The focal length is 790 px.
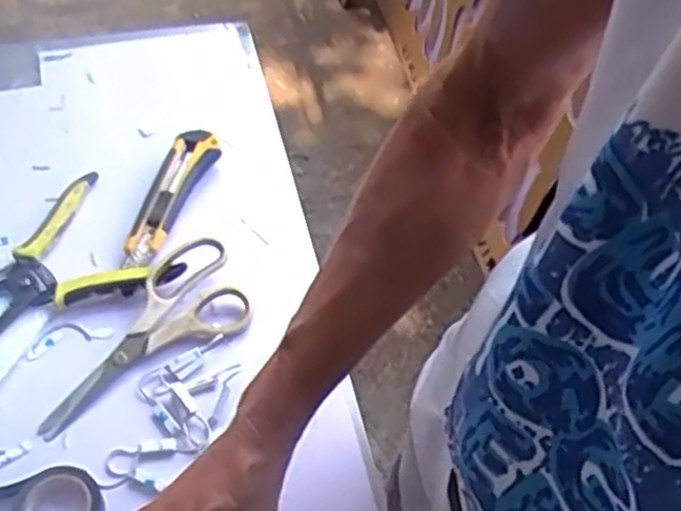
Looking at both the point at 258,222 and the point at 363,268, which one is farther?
the point at 258,222

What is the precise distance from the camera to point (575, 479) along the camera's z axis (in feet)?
1.042

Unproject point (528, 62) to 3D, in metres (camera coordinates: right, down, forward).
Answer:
(0.095, -0.098, 0.399)

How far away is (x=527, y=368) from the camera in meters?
0.323

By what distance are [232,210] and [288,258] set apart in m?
0.065

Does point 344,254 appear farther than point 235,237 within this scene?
No

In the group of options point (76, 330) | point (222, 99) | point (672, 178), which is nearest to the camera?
point (672, 178)

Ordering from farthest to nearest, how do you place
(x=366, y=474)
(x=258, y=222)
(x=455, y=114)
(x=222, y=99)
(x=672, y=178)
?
(x=222, y=99) → (x=258, y=222) → (x=366, y=474) → (x=455, y=114) → (x=672, y=178)

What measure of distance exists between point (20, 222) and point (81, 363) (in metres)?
0.154

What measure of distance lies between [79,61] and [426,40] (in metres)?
1.229

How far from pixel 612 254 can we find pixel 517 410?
3.54 inches

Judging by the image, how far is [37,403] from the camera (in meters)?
0.582

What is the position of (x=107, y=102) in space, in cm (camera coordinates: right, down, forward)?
(-22.8, -15.0, 77.4)

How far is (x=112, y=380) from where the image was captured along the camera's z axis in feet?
1.921

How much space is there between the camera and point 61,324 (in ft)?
2.031

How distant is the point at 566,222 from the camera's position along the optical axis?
0.927 feet

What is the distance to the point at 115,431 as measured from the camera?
0.567 metres

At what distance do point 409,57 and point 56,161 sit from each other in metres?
1.366

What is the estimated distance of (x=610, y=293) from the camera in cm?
28.6

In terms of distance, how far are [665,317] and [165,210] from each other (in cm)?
49.1

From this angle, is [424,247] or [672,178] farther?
[424,247]

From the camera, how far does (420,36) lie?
1917 millimetres

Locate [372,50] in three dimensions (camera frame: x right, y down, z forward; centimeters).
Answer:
(8.2, -51.9, 200.2)
